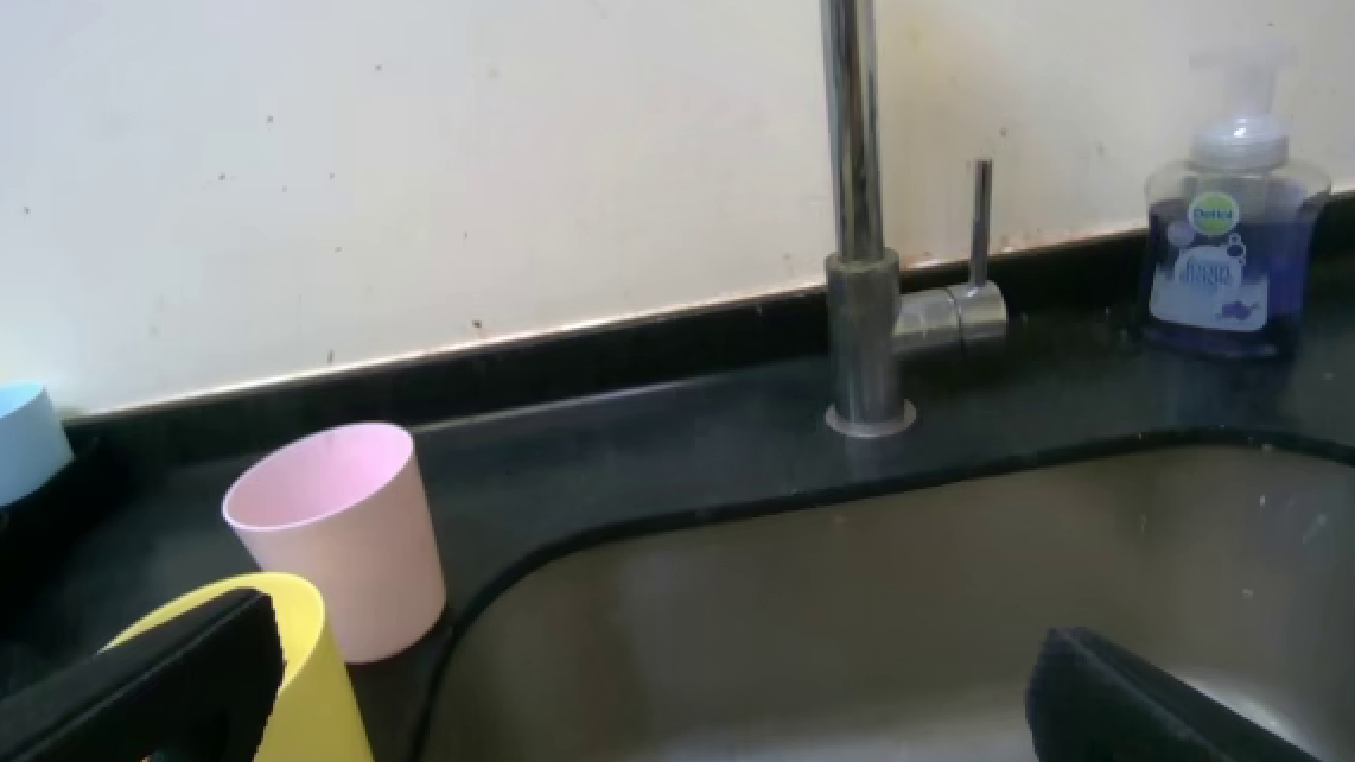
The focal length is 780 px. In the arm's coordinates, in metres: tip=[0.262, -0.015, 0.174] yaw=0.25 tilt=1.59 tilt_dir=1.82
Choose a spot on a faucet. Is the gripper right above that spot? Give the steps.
Faucet: at (853, 183)
Where the gripper would land: below the picture
Gap right in the picture ~ 0.086 m
Gap up in the picture ~ 0.306 m
Picture right, in the arm's axes = (cos(yaw), sin(yaw)) = (cos(0.25), sin(0.25)) = (0.969, 0.247)
Picture up, in the arm's axes = (-sin(yaw), cos(yaw)) = (-0.247, 0.969)
Move = gap right * picture right + gap up * picture up = 0.086 * (0.969, 0.247) + 0.306 * (-0.247, 0.969) = (0.008, 0.318) m
Goal = tip + move = (0.262, -0.015) + (0.008, 0.318) = (0.270, 0.303) m
Distance to move = sqrt(0.008**2 + 0.318**2) = 0.318 m
Lined up (within 0.02 m)? 0.318 >= 0.02, so no
